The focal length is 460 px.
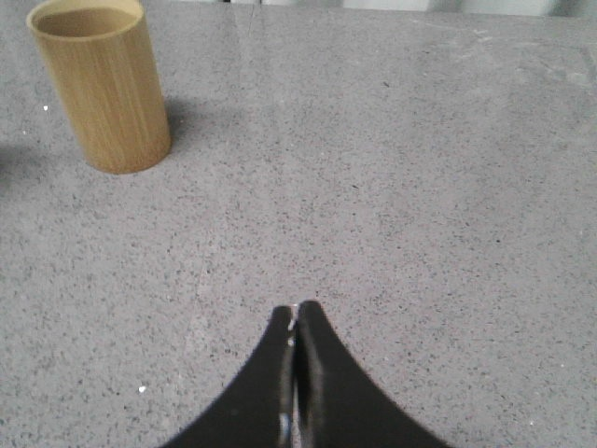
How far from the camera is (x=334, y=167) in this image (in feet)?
1.409

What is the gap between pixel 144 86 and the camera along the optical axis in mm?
364

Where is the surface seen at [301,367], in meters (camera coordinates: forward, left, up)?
(0.091, -0.001, -0.030)

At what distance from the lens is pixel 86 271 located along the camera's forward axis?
342 mm

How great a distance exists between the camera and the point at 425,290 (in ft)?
1.118

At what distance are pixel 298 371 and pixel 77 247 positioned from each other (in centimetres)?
31.3

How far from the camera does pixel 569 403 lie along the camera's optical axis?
0.944 ft

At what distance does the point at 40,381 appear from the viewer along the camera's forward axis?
0.286 metres

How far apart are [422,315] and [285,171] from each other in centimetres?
17.8

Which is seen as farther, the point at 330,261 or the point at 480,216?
the point at 480,216

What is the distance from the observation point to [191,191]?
0.401 m

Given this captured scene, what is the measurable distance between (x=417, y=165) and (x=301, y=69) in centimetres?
19.7

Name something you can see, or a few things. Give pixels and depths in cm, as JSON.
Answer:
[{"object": "bamboo holder", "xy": [101, 86], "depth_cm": 34.2}]

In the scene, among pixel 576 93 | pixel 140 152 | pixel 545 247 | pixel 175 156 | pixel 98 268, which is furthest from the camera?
pixel 576 93

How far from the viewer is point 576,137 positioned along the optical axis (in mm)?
473

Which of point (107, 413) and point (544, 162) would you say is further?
point (544, 162)

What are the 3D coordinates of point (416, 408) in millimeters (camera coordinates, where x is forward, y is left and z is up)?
(283, -74, -119)

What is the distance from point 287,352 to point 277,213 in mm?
301
